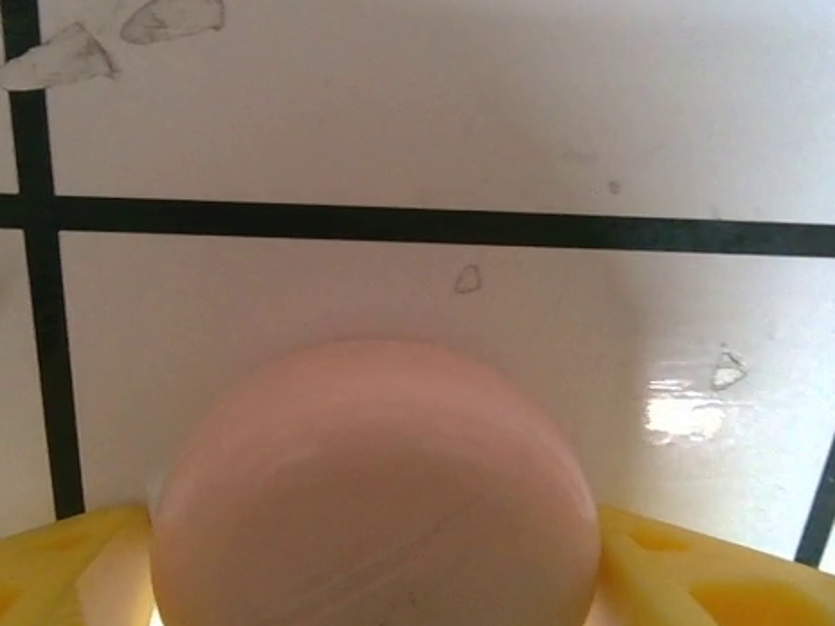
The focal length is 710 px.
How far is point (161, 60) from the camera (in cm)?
7.3
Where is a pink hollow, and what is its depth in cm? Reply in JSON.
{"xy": [377, 531], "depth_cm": 6.7}
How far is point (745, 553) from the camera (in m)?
0.070
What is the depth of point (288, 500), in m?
0.067
